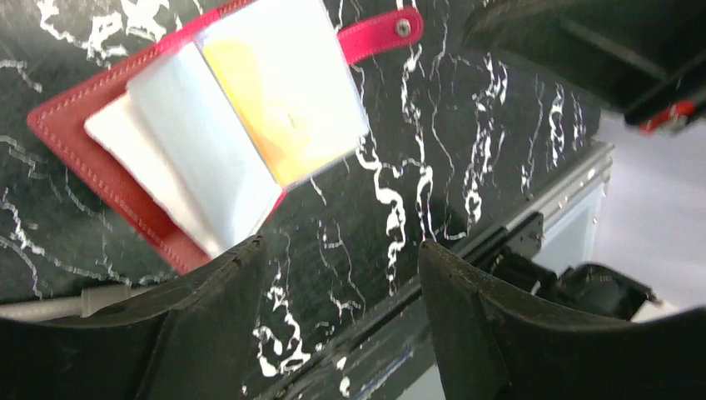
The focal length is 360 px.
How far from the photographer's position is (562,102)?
1.383ft

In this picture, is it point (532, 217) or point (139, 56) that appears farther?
point (532, 217)

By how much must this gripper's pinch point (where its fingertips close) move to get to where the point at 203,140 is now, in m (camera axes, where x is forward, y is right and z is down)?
(0.021, -0.065, -0.048)

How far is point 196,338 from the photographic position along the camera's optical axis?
8.1 centimetres

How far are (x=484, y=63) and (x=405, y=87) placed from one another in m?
0.096

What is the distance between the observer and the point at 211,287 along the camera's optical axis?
0.303 feet

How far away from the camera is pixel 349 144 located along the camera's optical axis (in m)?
0.219

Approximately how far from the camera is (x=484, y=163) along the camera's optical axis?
1.211 ft

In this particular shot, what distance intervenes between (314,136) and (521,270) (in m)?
0.319

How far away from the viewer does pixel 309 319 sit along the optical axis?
11.67 inches

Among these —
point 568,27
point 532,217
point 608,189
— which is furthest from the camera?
point 608,189

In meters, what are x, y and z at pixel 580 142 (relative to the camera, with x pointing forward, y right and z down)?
(0.488, 0.321, -0.083)

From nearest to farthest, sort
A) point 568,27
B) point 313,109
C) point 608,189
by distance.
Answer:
point 568,27, point 313,109, point 608,189

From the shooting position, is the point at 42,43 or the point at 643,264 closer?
the point at 42,43

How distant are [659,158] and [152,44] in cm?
62.3

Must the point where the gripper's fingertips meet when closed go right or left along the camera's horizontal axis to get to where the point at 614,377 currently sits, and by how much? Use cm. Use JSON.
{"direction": "right", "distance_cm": 3.7}

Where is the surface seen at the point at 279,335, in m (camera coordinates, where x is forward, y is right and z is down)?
(0.283, -0.053, 0.104)

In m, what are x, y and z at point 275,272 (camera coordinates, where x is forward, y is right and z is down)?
(0.260, -0.051, 0.049)

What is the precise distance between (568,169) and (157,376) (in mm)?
557

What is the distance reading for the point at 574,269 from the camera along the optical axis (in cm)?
37.9

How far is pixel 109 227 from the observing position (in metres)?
0.188

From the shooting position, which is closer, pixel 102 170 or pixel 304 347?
pixel 102 170

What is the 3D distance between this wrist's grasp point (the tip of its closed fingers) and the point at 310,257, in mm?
130

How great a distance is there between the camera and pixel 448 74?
0.972 feet

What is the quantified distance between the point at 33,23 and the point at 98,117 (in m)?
0.053

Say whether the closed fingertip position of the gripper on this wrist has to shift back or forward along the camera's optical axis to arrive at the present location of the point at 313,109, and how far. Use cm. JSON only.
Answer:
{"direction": "forward", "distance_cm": 5.1}

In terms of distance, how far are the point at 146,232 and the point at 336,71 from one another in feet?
0.418
